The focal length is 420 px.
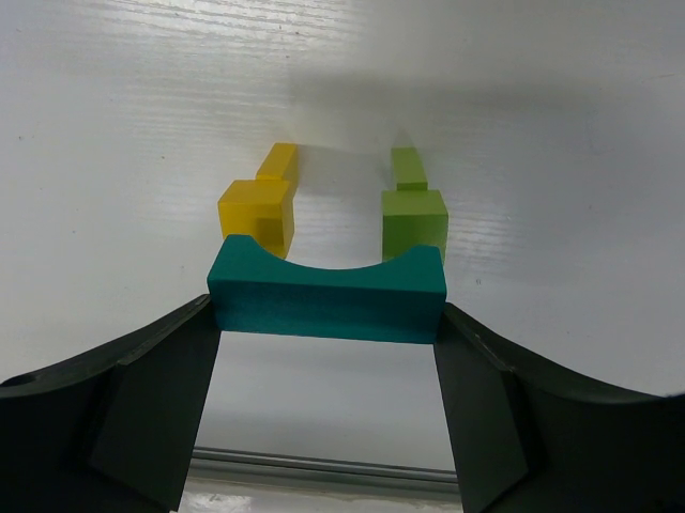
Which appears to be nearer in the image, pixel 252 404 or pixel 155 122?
pixel 155 122

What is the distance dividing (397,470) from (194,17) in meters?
0.361

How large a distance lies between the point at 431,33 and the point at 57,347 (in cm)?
32.8

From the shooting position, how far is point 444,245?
161 mm

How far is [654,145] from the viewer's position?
8.29 inches

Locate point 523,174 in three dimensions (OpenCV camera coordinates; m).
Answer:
(0.096, -0.046, 0.223)

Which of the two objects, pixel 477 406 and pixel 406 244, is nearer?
pixel 477 406

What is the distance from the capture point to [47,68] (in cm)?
20.9

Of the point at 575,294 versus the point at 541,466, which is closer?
the point at 541,466

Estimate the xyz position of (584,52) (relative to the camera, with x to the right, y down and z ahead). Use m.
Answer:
(0.111, -0.096, 0.191)

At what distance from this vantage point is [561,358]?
28.7 centimetres

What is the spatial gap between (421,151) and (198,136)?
0.387 feet

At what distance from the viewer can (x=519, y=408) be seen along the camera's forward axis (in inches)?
2.96

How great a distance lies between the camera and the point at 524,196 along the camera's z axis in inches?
9.00

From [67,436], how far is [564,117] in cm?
23.0

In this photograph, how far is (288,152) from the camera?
21.0cm

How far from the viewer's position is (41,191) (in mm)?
245

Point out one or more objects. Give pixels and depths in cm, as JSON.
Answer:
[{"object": "yellow post", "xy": [256, 208], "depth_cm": 16.1}, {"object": "lime-green post", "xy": [415, 220], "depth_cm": 15.8}, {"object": "teal arch", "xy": [326, 301], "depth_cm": 13.6}, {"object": "white table", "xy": [118, 118], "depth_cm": 22.0}]
